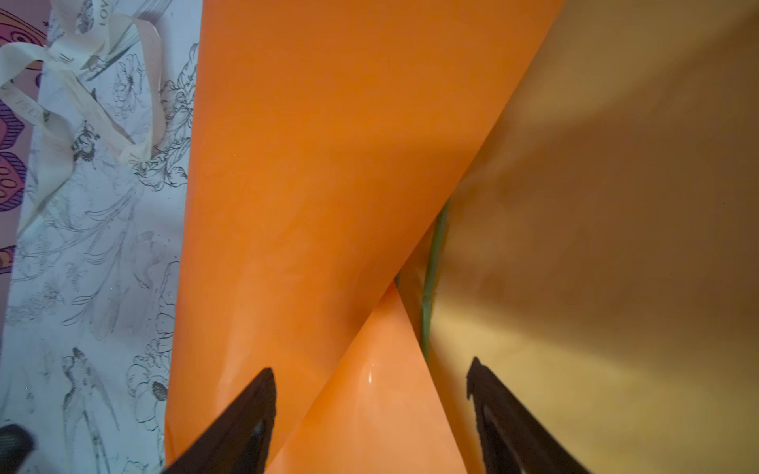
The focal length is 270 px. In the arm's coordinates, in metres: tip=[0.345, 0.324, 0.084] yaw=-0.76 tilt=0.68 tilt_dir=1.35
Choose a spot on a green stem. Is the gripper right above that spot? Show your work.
Green stem: pixel (436, 247)
Going straight down, the gripper lands at: (411, 336)
Offset right in the image: about 0.015 m
Offset up in the image: about 0.047 m
Image right, in the arm's axes = (cos(yaw), sin(yaw)) = (cos(-0.76), sin(-0.76)) = (0.725, -0.689)
Image up, in the arm's axes = (-sin(yaw), cos(yaw)) = (0.689, 0.725)
Move = offset right * image right + offset up * image up = 0.015 * (0.725, -0.689) + 0.047 * (0.689, 0.725) = (0.043, 0.024) m
Goal = tip + move = (0.345, 0.324) + (0.043, 0.024) = (0.388, 0.348) m
Distance to move = sqrt(0.043^2 + 0.024^2) = 0.049 m
Lined up (within 0.02 m)? 0.049 >= 0.02, so no
